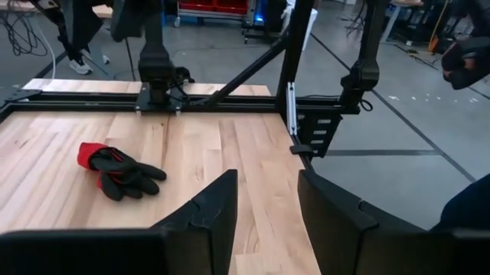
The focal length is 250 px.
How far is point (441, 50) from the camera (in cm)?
471.2
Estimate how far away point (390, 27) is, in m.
4.749
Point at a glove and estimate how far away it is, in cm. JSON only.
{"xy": [125, 180], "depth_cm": 46.0}
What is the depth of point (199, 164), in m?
0.569
